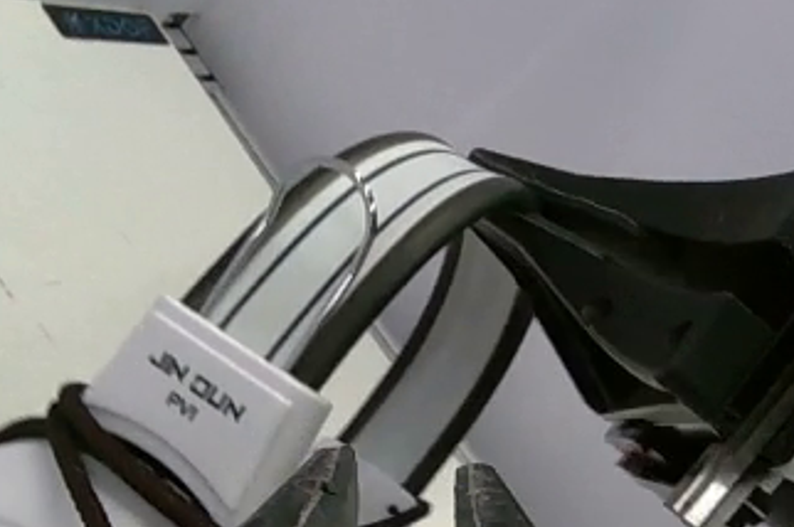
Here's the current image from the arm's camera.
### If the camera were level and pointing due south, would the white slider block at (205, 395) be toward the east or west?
east

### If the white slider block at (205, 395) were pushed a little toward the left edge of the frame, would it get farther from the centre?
yes

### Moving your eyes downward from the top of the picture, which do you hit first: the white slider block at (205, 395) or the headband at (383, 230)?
the headband

